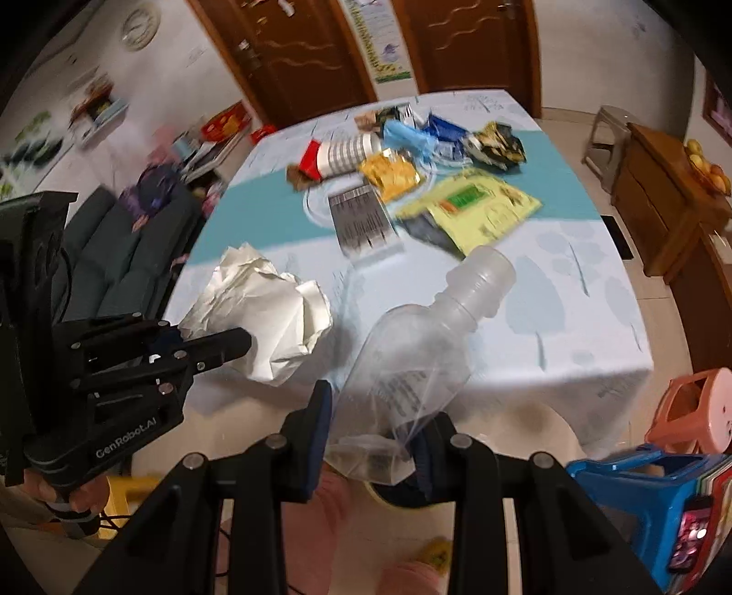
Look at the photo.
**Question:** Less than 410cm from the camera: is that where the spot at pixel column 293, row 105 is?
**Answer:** yep

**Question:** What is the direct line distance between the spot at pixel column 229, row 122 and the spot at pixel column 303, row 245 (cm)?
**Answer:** approx. 196.0cm

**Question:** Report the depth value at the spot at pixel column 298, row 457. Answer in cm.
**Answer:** approx. 7.3cm

